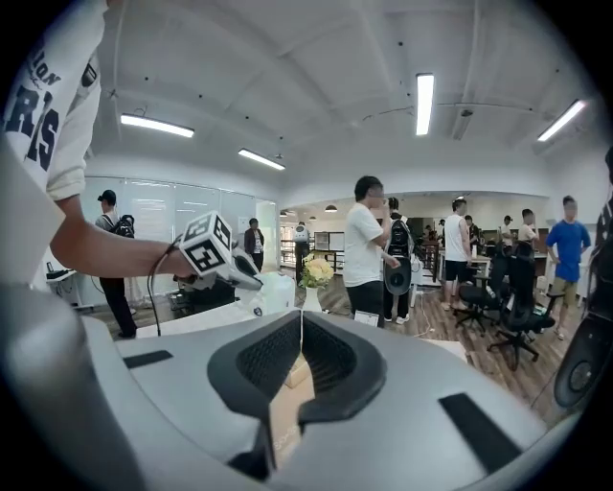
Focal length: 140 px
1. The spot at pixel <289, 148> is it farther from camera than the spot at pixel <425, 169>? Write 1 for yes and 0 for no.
1
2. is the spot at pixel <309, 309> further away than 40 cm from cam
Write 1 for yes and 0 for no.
1
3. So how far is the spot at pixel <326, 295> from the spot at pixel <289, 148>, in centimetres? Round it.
381
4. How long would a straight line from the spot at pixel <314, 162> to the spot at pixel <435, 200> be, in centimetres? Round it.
510
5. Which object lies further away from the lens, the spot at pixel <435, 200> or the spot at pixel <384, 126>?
spot at pixel <435, 200>
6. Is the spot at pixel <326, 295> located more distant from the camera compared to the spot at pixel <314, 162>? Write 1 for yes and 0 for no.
0
